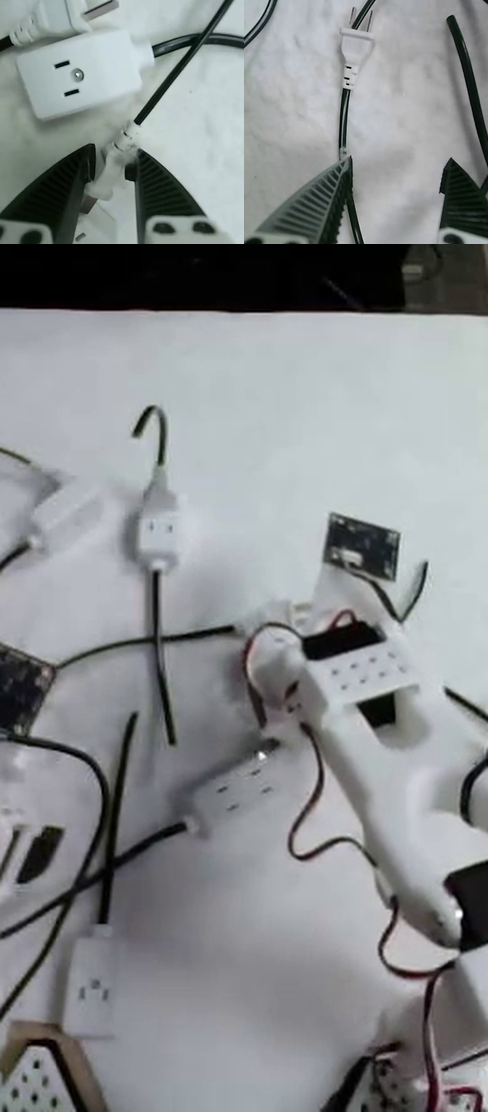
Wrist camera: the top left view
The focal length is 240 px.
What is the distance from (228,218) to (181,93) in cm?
7.3

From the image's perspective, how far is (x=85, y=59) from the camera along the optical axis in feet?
0.31

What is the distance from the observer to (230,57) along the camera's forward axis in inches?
4.19

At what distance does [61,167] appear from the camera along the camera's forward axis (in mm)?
109

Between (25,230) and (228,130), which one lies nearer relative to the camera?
(25,230)

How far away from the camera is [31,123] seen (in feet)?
0.40

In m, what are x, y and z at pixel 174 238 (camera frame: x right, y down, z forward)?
(0.016, 0.036, 0.074)

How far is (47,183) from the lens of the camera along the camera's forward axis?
99 millimetres

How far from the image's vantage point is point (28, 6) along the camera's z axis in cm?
10.5

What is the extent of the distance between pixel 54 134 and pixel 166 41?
0.07 meters

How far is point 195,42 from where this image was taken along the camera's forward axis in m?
0.10

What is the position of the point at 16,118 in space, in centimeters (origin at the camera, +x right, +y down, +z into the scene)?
(-5.4, -0.2, 12.0)

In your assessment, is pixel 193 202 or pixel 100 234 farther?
pixel 100 234

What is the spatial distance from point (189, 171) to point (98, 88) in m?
0.07

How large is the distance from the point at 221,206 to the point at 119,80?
0.287ft

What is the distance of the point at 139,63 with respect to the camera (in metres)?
0.10

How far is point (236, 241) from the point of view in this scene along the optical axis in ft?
0.44

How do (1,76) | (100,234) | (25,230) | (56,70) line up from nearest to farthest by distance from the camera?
1. (25,230)
2. (56,70)
3. (1,76)
4. (100,234)

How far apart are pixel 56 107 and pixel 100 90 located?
0.02 metres

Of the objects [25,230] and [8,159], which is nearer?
[25,230]

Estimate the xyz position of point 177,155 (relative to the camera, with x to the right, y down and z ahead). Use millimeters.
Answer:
(28, 17, 121)

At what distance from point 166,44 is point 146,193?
0.06m

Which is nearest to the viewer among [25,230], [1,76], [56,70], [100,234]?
[25,230]
